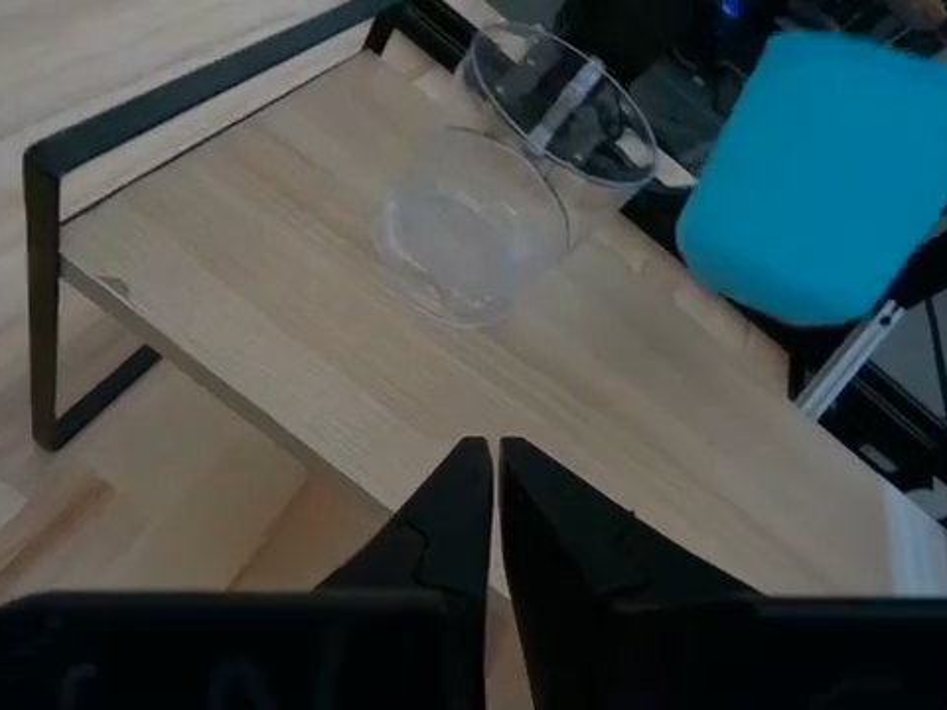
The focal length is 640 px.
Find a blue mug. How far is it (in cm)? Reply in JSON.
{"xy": [839, 180], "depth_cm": 22.3}
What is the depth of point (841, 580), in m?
0.29
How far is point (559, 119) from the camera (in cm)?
22.7
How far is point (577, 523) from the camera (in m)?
0.07
